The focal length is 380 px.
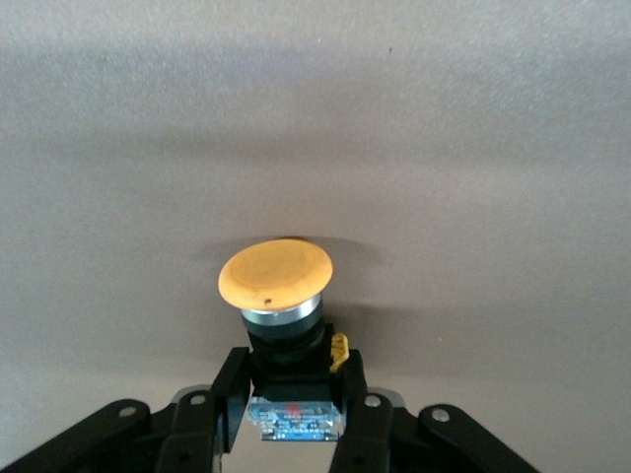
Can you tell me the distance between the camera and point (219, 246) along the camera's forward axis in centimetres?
15.1

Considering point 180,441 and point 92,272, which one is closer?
point 180,441

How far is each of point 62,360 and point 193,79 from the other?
0.15 meters

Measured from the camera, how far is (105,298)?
0.550 ft

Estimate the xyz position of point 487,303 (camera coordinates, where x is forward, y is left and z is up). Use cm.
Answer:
(15.0, -6.7, -2.5)

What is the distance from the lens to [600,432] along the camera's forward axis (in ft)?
0.56

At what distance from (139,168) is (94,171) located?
0.061ft

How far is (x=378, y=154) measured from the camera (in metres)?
0.13

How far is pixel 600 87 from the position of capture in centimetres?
11.6

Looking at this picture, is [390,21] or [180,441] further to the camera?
[390,21]

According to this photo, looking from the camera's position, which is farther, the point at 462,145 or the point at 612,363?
the point at 612,363

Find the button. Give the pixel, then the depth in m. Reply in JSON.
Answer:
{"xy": [277, 286], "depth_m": 0.122}

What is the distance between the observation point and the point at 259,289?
0.398 ft

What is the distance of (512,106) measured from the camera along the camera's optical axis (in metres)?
0.12

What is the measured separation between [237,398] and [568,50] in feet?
0.51

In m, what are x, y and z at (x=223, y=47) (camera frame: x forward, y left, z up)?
(0.122, 0.031, 0.062)

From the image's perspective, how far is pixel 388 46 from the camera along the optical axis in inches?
4.61

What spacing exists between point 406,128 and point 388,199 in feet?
0.08
